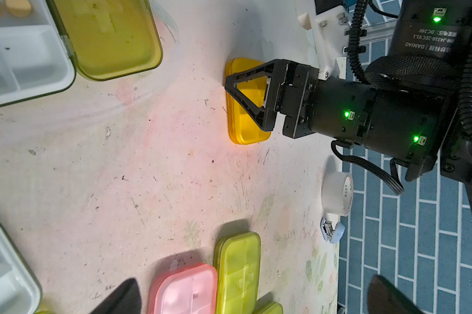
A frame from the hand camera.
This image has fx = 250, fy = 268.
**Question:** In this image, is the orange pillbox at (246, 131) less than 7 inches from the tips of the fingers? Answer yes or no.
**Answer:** no

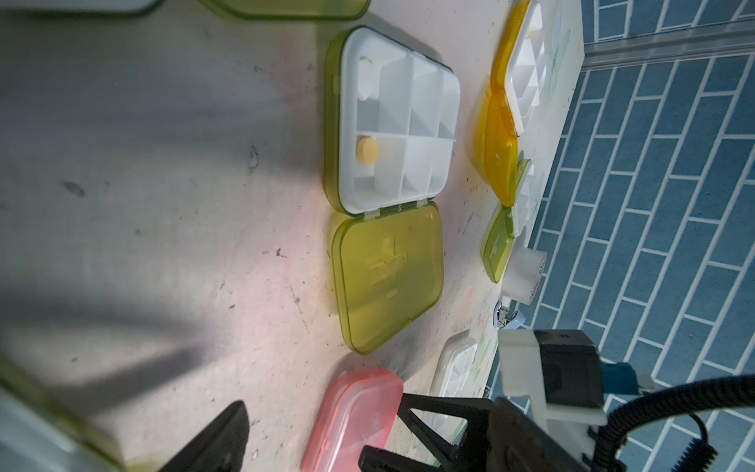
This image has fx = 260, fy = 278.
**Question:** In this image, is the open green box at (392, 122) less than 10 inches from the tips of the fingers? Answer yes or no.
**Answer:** yes

